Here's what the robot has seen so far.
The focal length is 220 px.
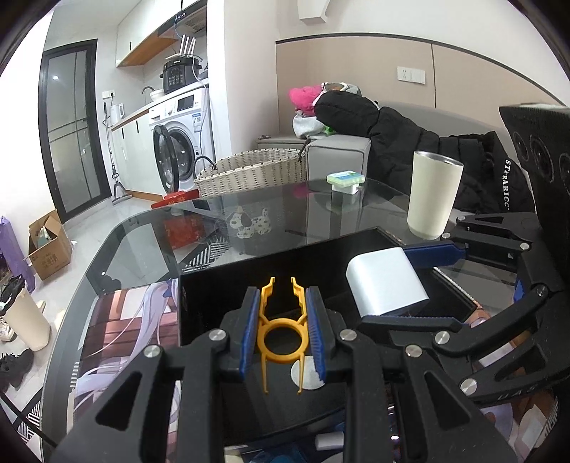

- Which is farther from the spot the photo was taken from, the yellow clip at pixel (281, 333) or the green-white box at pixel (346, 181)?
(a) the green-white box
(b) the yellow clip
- (a) the green-white box
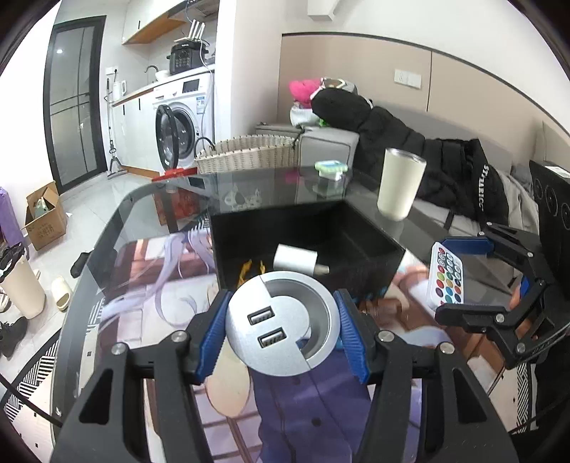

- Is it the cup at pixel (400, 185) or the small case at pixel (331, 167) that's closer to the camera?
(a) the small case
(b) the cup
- (b) the cup
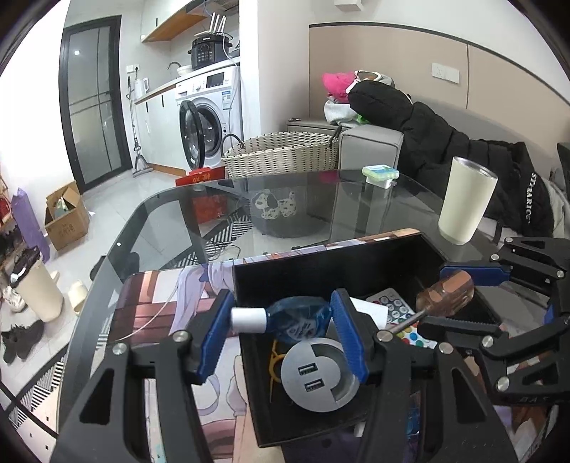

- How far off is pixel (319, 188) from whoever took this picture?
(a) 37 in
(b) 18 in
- (b) 18 in
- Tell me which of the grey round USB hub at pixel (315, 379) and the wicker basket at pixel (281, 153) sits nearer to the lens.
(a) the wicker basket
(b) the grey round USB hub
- (b) the grey round USB hub
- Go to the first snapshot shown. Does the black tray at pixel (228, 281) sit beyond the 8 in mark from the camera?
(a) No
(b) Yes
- (a) No
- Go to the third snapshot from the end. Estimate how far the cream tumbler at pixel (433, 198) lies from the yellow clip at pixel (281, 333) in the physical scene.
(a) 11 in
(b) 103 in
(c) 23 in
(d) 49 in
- (a) 11 in
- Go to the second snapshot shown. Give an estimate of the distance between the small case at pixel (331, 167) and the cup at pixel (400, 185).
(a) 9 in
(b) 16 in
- (a) 9 in
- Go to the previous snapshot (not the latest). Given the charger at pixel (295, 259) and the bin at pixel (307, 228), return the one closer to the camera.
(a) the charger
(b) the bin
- (a) the charger
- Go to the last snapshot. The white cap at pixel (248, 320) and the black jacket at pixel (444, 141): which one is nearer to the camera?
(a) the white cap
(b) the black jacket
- (a) the white cap
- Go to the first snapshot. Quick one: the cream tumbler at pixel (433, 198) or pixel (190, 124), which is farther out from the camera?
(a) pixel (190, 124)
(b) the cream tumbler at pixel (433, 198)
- (a) pixel (190, 124)
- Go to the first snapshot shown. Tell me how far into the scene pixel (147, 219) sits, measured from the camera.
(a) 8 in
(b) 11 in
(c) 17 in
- (c) 17 in
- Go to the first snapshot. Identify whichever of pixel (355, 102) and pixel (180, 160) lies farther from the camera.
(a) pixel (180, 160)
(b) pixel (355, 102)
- (a) pixel (180, 160)
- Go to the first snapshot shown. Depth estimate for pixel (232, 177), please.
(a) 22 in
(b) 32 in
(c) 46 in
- (b) 32 in
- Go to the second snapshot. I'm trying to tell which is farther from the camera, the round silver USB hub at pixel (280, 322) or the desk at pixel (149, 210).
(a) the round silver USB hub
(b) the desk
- (b) the desk
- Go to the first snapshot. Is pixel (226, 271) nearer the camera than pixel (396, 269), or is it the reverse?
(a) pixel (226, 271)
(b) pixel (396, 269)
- (b) pixel (396, 269)
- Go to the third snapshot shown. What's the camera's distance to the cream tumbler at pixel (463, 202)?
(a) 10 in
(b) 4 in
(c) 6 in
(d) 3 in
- (a) 10 in
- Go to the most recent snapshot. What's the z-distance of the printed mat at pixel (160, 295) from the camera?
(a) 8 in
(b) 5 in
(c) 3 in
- (a) 8 in
